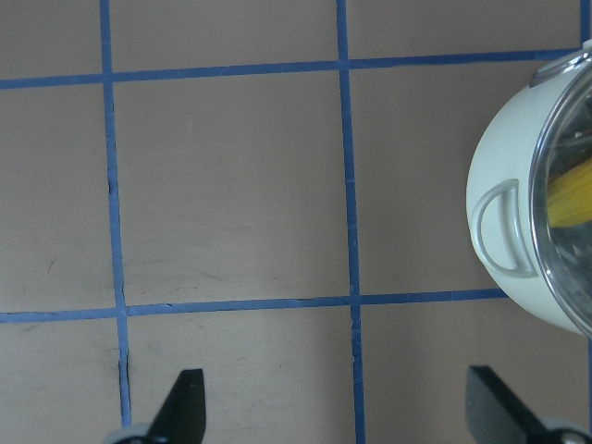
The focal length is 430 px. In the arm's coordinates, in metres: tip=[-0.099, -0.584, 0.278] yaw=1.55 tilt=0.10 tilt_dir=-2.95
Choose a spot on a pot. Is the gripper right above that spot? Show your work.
Pot: pixel (504, 227)
Spot straight below the gripper: (316, 277)
Gap right in the image ≈ 0.139 m
Gap up in the image ≈ 0.052 m
Image right, in the arm's axes = (cos(yaw), sin(yaw)) = (cos(1.55), sin(1.55)) = (0.021, 1.000)
Image up, in the arm's axes = (-sin(yaw), cos(yaw)) = (-1.000, 0.021)
Move = gap right × image right + gap up × image up = 0.139 × (0.021, 1.000) + 0.052 × (-1.000, 0.021) = (-0.049, 0.140) m
New position = tip + move = (-0.099, -0.584) + (-0.049, 0.140) = (-0.148, -0.444) m
Distance to move = √((-0.049)² + 0.140²) = 0.148 m
Lined up (within 0.02 m)? 0.148 ≥ 0.02, so no
